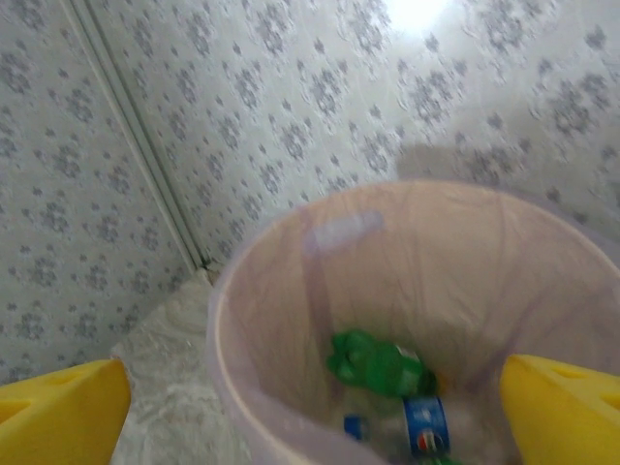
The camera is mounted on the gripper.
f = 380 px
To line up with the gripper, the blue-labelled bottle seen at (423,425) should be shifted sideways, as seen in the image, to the left.
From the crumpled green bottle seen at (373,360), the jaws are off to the left as seen in the photo.
